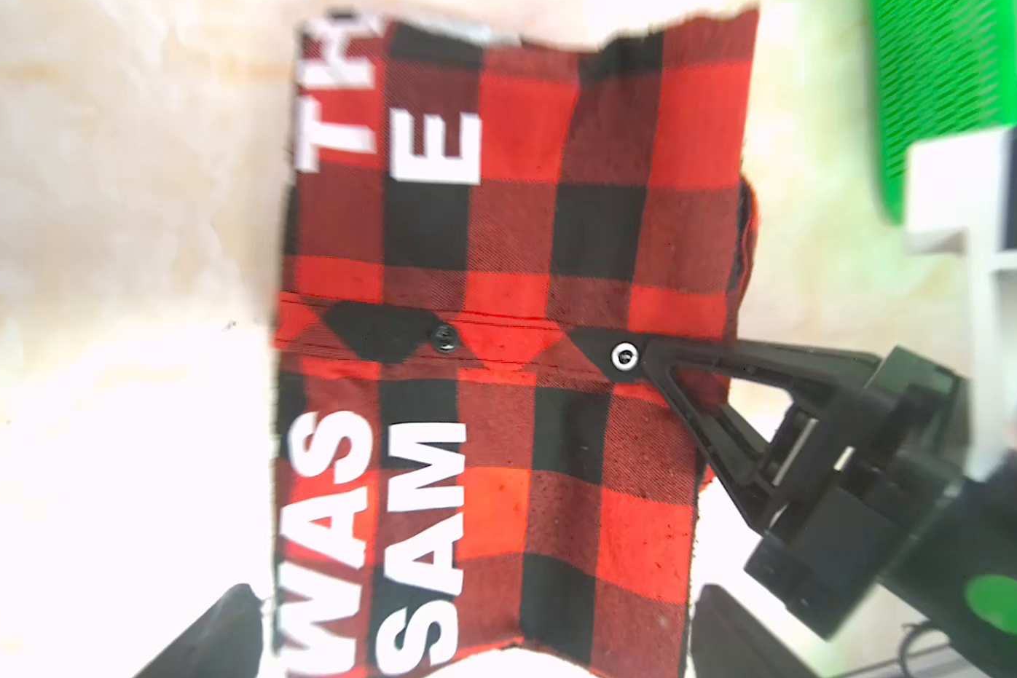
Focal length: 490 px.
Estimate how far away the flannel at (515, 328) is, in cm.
22.7
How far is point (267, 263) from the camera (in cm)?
24.2
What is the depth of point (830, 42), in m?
0.38
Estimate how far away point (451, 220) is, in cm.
23.3
